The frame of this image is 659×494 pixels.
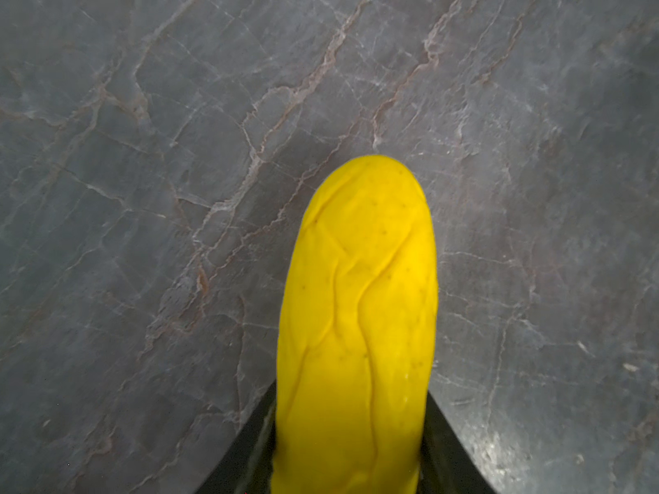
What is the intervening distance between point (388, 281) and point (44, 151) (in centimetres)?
16.2

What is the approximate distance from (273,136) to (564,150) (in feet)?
0.435

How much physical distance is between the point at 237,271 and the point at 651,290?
0.582 feet

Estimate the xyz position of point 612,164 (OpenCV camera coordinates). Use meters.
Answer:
(0.128, -0.035, 0.118)

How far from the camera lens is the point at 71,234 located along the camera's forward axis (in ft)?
0.412

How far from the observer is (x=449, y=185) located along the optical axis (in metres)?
0.120

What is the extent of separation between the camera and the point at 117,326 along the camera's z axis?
0.396ft

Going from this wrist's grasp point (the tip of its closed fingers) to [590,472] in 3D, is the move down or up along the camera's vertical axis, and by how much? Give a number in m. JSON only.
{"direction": "down", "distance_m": 0.035}

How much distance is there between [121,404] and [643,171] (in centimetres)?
24.4

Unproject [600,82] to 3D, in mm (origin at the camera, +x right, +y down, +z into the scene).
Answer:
(128, -73, 121)

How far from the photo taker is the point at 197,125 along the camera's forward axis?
5.03 inches

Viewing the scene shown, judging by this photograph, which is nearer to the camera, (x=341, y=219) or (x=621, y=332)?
(x=341, y=219)

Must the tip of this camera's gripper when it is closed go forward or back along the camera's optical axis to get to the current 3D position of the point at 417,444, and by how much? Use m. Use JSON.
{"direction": "back", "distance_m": 0.027}

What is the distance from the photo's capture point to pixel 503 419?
110mm

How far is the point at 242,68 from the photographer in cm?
12.9

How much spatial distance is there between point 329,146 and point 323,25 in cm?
5.7

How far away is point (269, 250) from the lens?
0.121 metres

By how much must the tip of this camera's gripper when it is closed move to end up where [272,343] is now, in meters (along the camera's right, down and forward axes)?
(-0.027, -0.011, 0.022)

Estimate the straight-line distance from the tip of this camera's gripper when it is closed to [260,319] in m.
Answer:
0.044

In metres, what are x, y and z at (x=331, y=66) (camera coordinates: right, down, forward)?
(0.001, -0.080, 0.128)

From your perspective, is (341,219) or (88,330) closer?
(341,219)

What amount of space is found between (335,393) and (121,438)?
105 mm

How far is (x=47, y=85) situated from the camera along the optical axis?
0.435ft

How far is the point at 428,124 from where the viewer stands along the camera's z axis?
123mm
